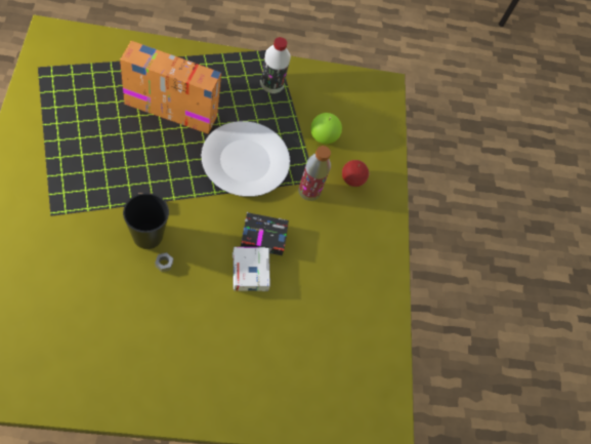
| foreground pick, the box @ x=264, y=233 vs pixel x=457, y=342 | box @ x=264, y=233 |
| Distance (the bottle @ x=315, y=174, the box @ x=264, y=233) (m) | 0.16 |
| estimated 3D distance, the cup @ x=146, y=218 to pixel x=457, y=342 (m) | 1.29 |
